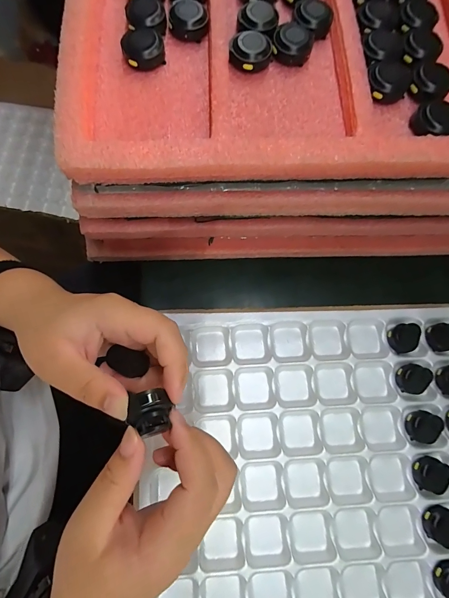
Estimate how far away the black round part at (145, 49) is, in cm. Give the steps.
Opposite edges: (121, 49), (164, 49)
True span ≈ 3.2 cm
Apparent span = 164 - 121 = 43 px
Focal length ≈ 310 px
Depth = focal length * true span / apparent span = 310 * 3.2 / 43 = 23.1 cm
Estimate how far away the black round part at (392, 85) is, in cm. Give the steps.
Opposite edges: (368, 78), (412, 78)
True span ≈ 3.2 cm
Apparent span = 412 - 368 = 44 px
Depth = focal length * true span / apparent span = 310 * 3.2 / 44 = 22.5 cm
